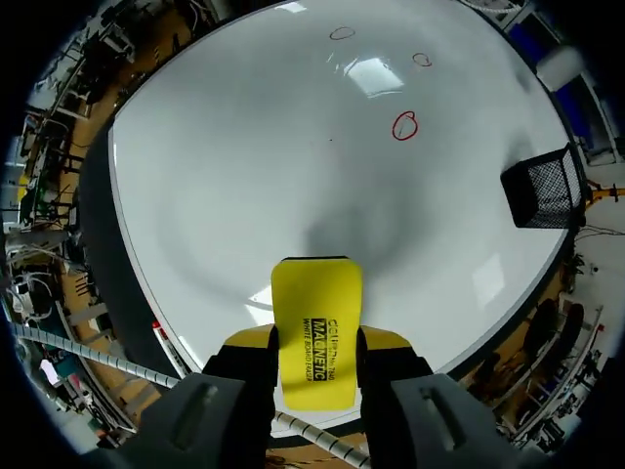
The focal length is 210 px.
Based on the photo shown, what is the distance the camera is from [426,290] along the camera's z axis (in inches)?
6.88

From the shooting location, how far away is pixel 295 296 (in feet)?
0.320

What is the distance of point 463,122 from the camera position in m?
0.162

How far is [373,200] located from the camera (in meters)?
0.172

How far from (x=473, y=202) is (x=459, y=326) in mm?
137

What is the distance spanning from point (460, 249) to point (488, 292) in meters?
0.076

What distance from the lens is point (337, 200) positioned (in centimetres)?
17.3

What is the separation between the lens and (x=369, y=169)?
17.1 cm

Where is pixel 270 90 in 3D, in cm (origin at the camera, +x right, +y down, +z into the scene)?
(-4.8, -15.4, 16.9)

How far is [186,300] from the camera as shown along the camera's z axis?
0.601ft

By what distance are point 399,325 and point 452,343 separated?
3.26 inches

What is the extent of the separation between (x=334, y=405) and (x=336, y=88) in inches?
10.37

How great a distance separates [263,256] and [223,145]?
0.386 feet

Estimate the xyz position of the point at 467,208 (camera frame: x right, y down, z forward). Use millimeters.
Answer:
(153, -31, 168)

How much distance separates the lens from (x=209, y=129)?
17.3cm

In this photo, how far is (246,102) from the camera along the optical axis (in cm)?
17.0

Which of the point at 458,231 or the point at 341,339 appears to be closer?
the point at 341,339

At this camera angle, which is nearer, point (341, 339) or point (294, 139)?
point (341, 339)

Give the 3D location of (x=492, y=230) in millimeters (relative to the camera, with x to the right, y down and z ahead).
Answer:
(195, -10, 168)

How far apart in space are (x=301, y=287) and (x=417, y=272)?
0.126m

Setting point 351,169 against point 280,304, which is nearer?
point 280,304
